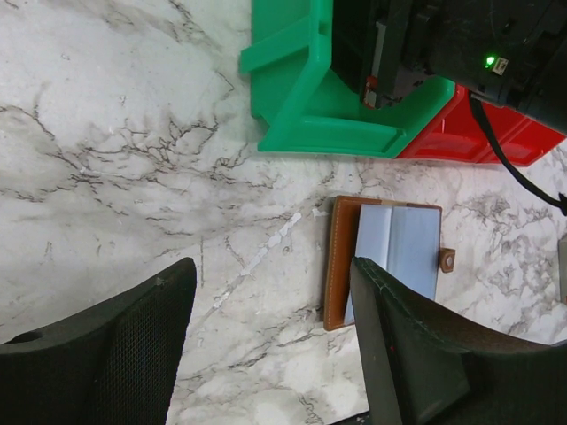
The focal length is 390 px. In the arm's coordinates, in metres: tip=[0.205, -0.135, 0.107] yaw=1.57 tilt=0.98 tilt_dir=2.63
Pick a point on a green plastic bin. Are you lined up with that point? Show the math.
Green plastic bin: pixel (317, 119)
Going straight down, the gripper lands at: (178, 238)
Offset right in the image ≈ 0.069 m
Offset up in the image ≈ 0.071 m
Image right, in the arm's axes = (cos(yaw), sin(yaw)) = (cos(1.57), sin(1.57)) = (0.001, 1.000)
Image up, in the arm's axes = (-sin(yaw), cos(yaw)) = (-1.000, 0.001)
Move = offset right × image right + offset up × image up = 0.069 × (0.001, 1.000) + 0.071 × (-1.000, 0.001) = (-0.071, 0.069) m
Goal = tip + move = (0.205, -0.135) + (-0.071, 0.069) = (0.134, -0.066) m
Distance to move = √((-0.071)² + 0.069²) = 0.099 m
Lined up (within 0.02 m)? 0.099 ≥ 0.02, so no
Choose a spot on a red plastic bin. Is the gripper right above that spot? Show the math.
Red plastic bin: pixel (451, 141)
Going straight down, the gripper lands at: (178, 238)
Offset right in the image ≈ 0.212 m
Offset up in the image ≈ 0.069 m
Image right, in the arm's axes = (cos(yaw), sin(yaw)) = (cos(1.57), sin(1.57)) = (0.001, 1.000)
Image up, in the arm's axes = (-sin(yaw), cos(yaw)) = (-1.000, 0.001)
Move = offset right × image right + offset up × image up = 0.212 × (0.001, 1.000) + 0.069 × (-1.000, 0.001) = (-0.069, 0.212) m
Goal = tip + move = (0.205, -0.135) + (-0.069, 0.212) = (0.136, 0.077) m
Distance to move = √((-0.069)² + 0.212²) = 0.223 m
Lined up (within 0.02 m)? 0.223 ≥ 0.02, so no
